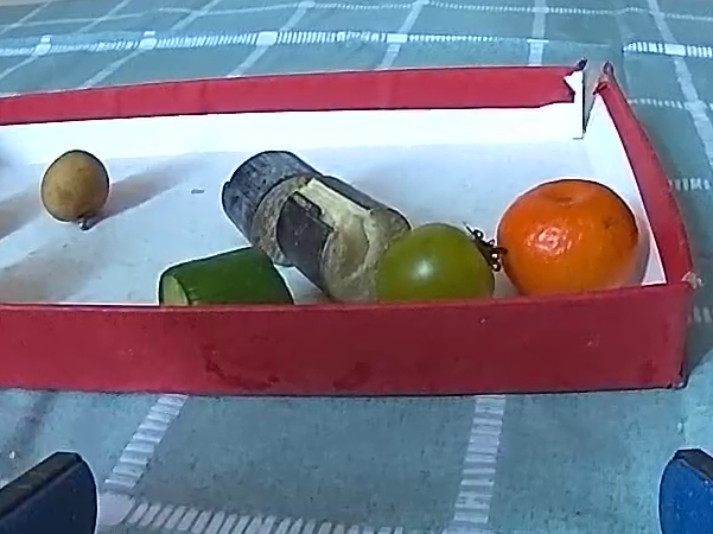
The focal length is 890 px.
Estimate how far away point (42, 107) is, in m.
0.408
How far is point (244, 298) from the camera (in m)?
0.245
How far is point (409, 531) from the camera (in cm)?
20.1
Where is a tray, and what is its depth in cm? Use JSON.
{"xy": [490, 147], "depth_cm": 39.2}
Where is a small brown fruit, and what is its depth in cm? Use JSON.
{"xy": [75, 190], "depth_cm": 33.6}
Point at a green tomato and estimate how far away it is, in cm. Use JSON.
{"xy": [437, 259], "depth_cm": 25.8}
